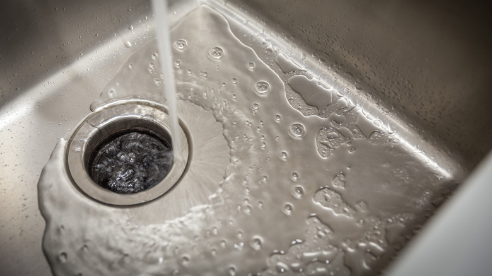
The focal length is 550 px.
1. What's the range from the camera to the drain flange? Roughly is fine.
521 millimeters
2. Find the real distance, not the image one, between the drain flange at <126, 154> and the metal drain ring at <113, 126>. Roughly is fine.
30 millimeters
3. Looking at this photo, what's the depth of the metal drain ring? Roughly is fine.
526 millimeters
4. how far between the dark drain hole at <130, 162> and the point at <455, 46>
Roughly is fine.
306 millimeters
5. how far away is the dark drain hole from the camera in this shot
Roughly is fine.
516 millimeters
